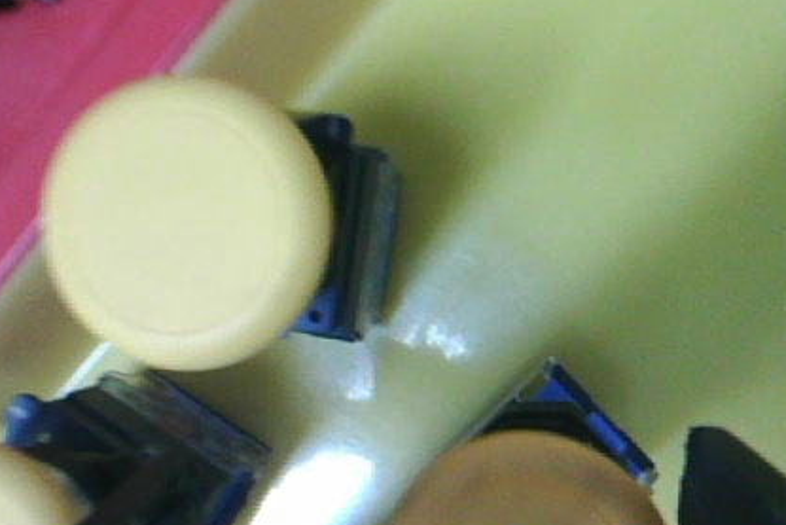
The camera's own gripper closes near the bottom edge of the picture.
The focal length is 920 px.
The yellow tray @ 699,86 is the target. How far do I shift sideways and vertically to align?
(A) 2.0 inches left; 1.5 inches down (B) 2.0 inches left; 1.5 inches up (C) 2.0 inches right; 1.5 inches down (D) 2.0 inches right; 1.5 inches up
(D) 2.0 inches right; 1.5 inches up
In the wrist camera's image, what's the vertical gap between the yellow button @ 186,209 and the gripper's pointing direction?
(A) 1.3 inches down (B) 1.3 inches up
(B) 1.3 inches up
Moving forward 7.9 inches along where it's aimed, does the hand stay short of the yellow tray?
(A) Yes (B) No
(B) No
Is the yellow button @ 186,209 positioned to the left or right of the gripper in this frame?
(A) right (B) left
(B) left
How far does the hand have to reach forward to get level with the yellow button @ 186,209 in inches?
0.7 inches.
